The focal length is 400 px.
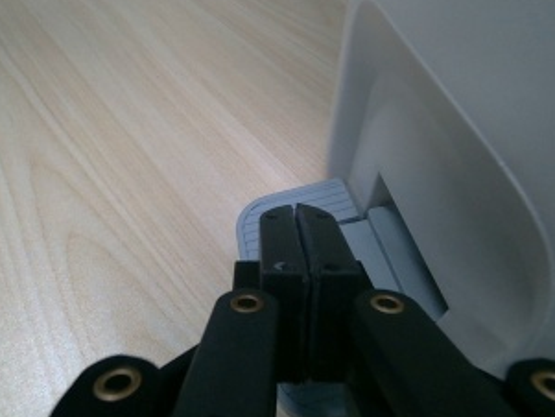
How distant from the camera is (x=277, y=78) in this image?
0.621ft

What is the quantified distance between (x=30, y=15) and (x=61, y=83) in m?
0.073

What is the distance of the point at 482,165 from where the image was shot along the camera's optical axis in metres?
0.059

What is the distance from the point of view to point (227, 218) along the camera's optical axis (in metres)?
0.137

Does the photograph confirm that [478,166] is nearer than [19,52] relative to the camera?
Yes

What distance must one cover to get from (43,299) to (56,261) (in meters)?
0.013

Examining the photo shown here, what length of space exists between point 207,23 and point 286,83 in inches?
2.69

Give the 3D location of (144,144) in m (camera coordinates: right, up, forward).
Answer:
(-0.053, 0.025, 0.156)

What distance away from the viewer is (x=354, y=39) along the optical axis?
0.312 feet

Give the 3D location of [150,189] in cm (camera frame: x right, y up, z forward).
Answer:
(-4.6, 0.7, 14.2)

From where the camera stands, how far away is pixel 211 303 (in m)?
0.118

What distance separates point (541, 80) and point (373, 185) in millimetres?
54

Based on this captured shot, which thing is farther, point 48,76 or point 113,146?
point 48,76

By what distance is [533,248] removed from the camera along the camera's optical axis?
0.173ft

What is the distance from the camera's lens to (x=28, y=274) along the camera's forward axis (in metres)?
0.118

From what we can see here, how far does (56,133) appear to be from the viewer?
0.513ft

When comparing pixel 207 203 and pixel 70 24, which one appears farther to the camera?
pixel 70 24
